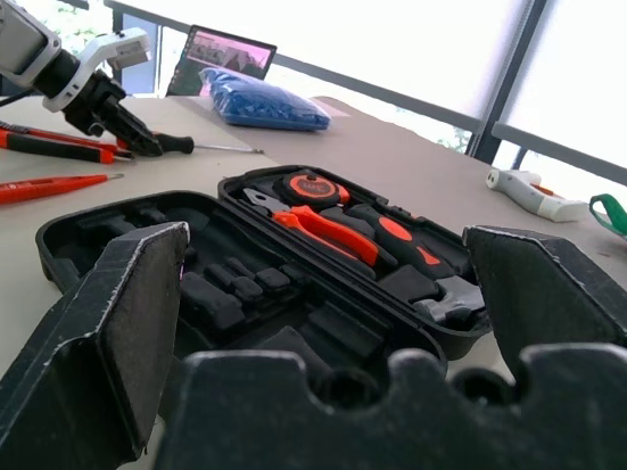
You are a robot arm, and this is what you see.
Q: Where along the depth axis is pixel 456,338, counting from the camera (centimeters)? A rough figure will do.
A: 28 centimeters.
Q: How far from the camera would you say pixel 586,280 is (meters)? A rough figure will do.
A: 0.07 meters.
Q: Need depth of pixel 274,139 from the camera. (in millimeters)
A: 641 millimeters.
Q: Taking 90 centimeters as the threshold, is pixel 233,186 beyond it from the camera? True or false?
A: False.
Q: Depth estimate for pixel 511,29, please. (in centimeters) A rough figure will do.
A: 85 centimeters.
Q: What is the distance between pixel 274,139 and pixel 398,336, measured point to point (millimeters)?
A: 429 millimeters.
